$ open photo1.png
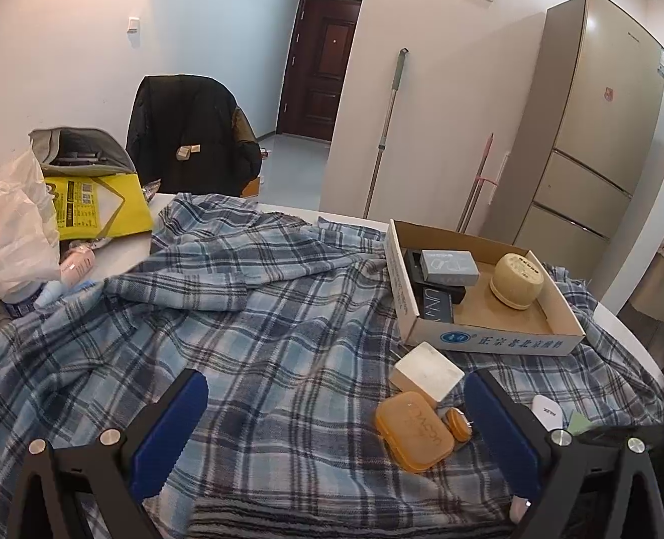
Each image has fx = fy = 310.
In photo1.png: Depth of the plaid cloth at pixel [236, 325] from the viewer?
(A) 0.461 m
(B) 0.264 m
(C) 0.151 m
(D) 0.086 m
B

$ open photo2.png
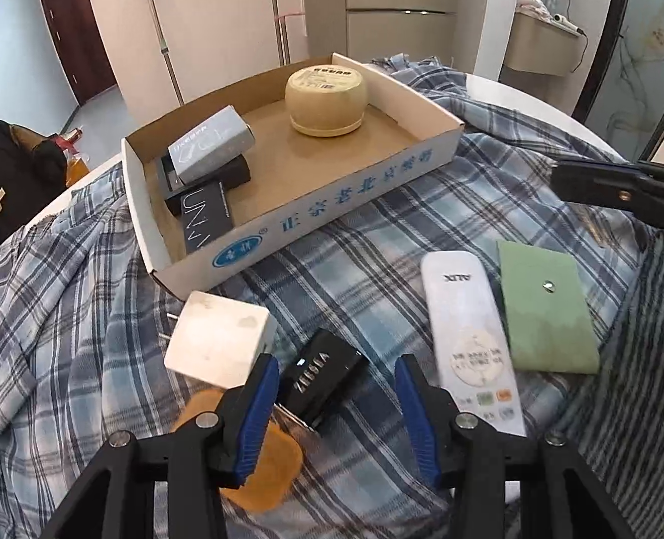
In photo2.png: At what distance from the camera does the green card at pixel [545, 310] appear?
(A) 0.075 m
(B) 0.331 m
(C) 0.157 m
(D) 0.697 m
C

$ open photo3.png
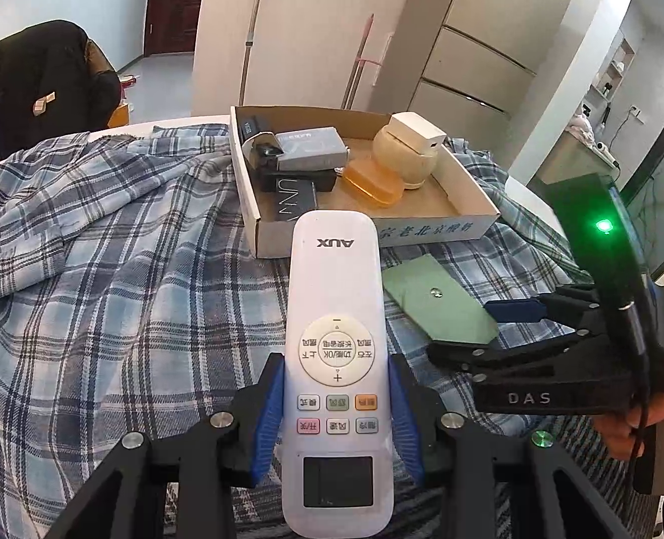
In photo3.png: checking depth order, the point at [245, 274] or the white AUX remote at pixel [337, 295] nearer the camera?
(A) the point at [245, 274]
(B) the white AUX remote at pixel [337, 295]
B

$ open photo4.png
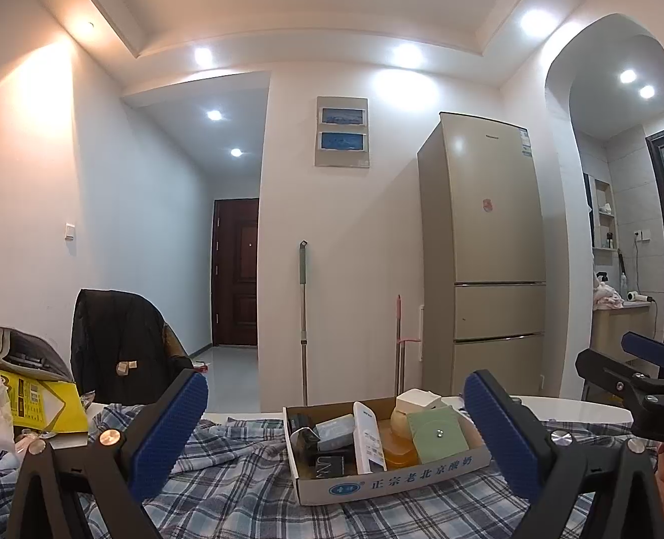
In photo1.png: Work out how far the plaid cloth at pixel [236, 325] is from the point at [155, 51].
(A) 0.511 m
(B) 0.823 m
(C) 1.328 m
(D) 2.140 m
D

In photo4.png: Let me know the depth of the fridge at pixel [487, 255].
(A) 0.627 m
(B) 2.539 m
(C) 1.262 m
C

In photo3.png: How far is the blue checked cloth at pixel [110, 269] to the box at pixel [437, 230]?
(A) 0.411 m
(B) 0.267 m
B

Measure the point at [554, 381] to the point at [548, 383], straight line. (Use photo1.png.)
0.012 m

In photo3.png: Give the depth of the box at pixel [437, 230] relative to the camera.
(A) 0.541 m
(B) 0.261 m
B

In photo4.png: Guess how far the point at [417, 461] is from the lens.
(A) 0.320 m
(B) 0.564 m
A

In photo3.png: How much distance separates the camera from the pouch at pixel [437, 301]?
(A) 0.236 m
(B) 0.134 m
A

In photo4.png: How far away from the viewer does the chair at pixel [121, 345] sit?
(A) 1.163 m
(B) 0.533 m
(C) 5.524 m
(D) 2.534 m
A

